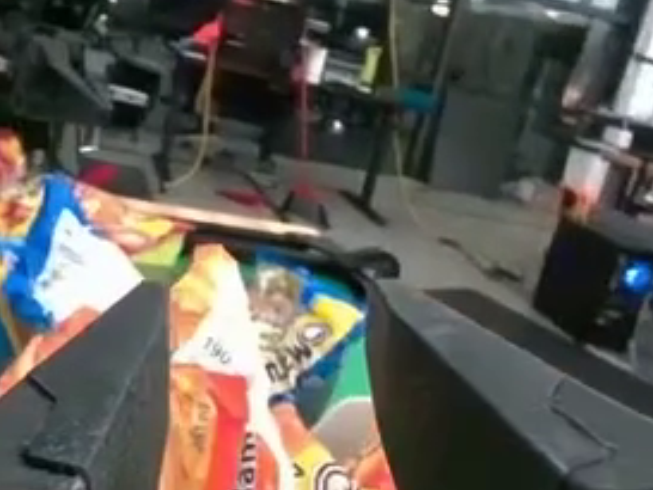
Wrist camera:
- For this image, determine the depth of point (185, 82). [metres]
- 4.22 metres
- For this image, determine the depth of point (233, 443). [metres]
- 0.23 metres
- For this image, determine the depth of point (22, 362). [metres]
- 0.27 metres
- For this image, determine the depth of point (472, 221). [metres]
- 5.33 metres
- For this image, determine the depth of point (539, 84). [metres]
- 5.33 metres
